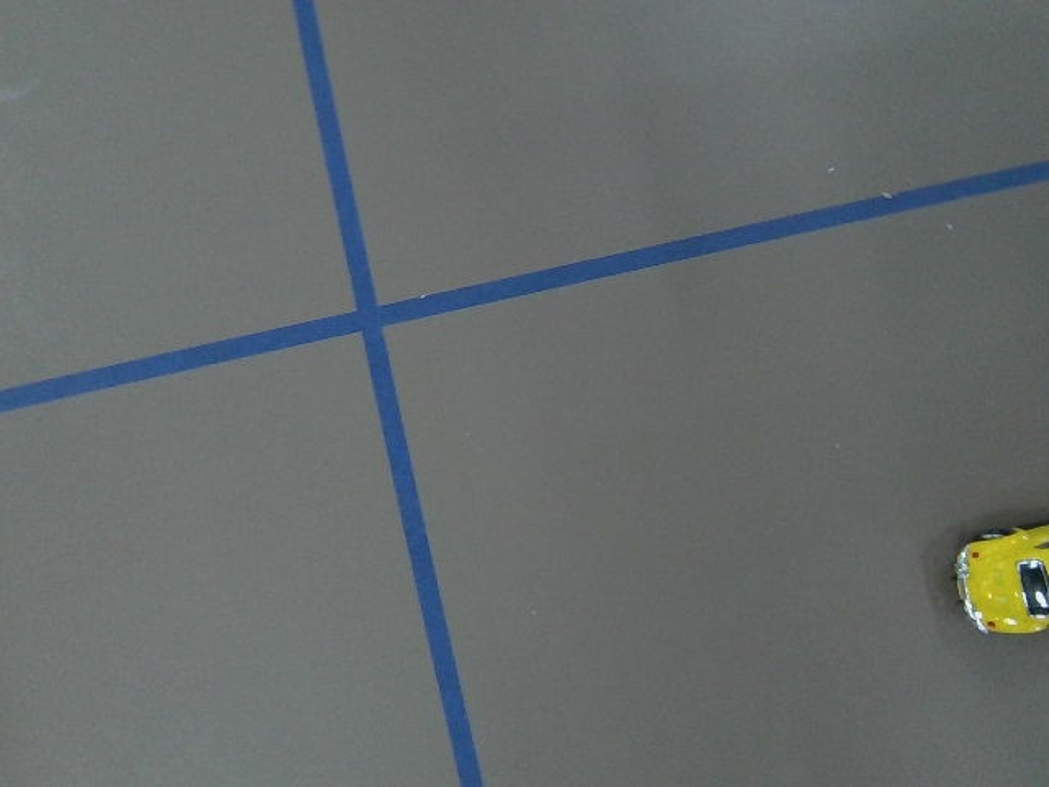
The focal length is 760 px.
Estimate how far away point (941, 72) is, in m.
0.389
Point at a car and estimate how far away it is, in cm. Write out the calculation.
Location: (1000, 569)
Edges: (1001, 530), (1001, 633)
Apparent size = 633 - 530 = 103 px
True size: about 4.7 cm
Depth = focal length * true size / apparent size = 760 * 4.7 / 103 = 34.7 cm
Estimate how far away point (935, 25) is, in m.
0.390
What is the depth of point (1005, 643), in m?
0.375
